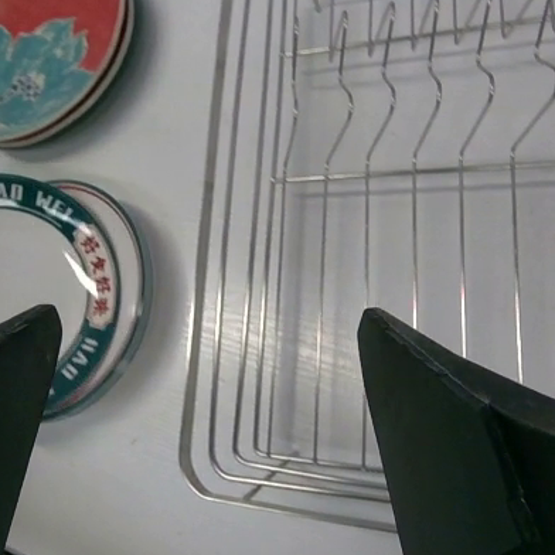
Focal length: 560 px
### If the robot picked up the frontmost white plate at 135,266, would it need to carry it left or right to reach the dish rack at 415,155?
right

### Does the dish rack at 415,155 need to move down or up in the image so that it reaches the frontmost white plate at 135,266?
down

